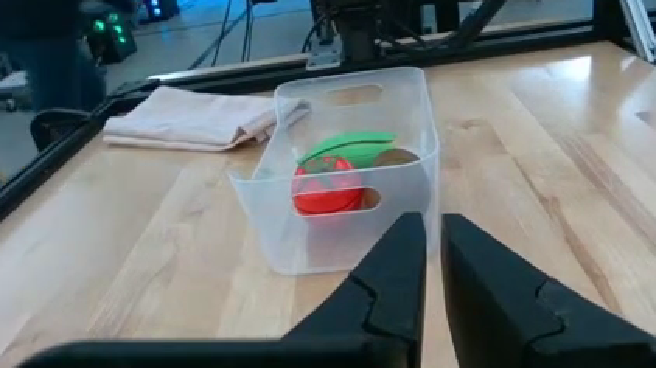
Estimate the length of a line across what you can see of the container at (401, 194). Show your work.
Real size: about 13.2 cm
Opposite edges: (235, 186), (438, 160)
Size in pixels = sqrt((438 - 235)^2 + (186 - 160)^2) = 205 px
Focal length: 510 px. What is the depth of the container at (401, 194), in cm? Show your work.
Depth = focal length * real size / size in pixels = 510 * 13.2 / 205 = 32.8 cm
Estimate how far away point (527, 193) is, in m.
0.41
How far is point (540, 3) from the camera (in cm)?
99.8
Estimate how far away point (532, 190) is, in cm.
41.2
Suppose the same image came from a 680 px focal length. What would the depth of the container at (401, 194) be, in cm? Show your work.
Depth = focal length * real size / size in pixels = 680 * 13.2 / 205 = 43.8 cm
